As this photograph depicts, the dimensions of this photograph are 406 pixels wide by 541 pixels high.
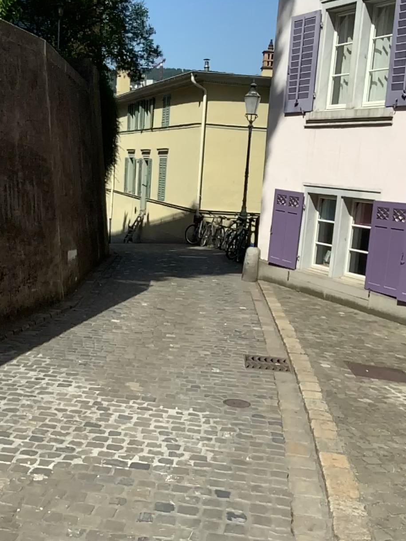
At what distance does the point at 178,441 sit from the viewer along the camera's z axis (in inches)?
152

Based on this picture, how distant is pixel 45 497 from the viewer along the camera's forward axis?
2993 millimetres

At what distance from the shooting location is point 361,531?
2897 mm

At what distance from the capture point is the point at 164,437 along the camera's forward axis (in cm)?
389

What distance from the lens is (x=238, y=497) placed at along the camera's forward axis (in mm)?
3193

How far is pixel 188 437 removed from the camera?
12.9 ft

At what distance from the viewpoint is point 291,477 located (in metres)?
3.47

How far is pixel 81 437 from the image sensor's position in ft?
12.4
